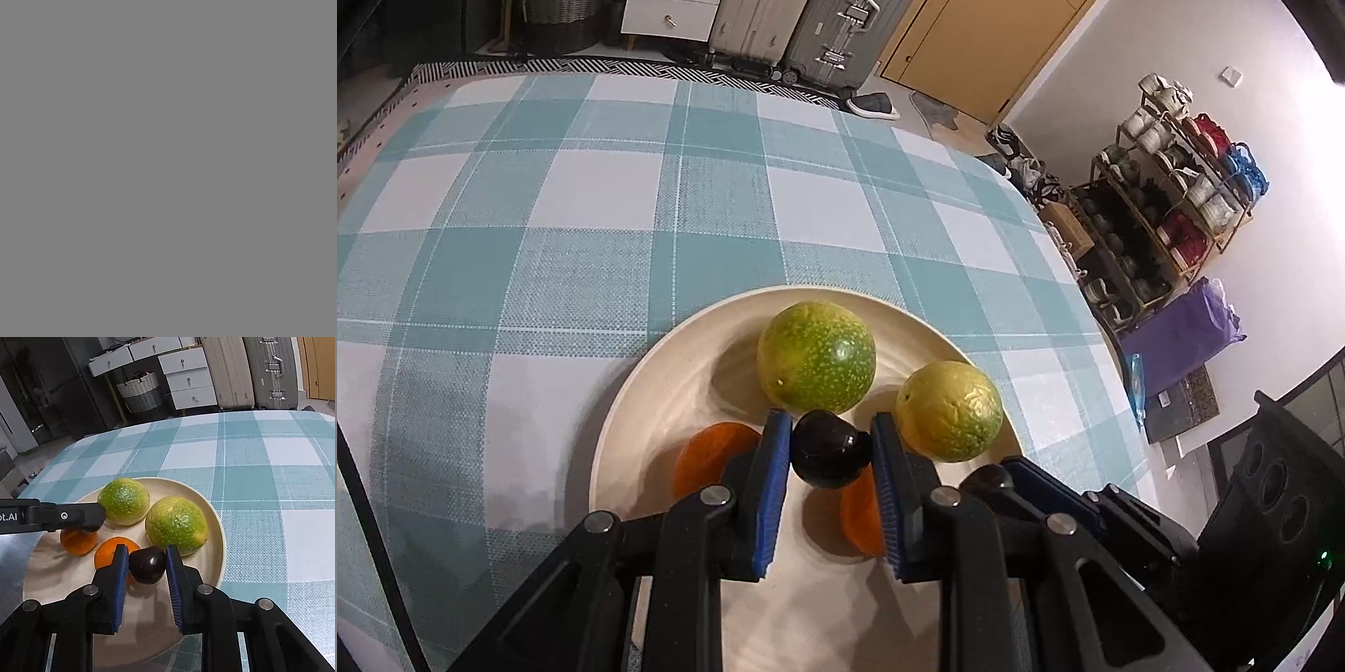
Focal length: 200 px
Which of the cream plate at (x=216, y=525) or point (x=80, y=337) is the shorter distance from the camera? Reply in plain English. -> The cream plate at (x=216, y=525) is closer to the camera.
Point (x=167, y=627) — depth? Reply in plain English. -> Depth: 5.1 inches.
closer one? point (x=177, y=577) / point (x=261, y=492)
Reply in plain English. -> Point (x=177, y=577) is closest.
quick q: point (x=196, y=660) farther from cam than point (x=283, y=548)? (yes/no) -> no
Where along the depth axis is point (x=6, y=373), counting from the camera? Reply in plain English. -> Point (x=6, y=373) sits about 62.3 inches away.
Measure point (x=283, y=548) to the cream plate at (x=216, y=525), straight line. Reply in plain English. -> It comes to 2.7 inches.
Judging from the image, how far is point (x=261, y=492) from point (x=177, y=577)? Reply in plain English. -> Close to 6.5 inches.
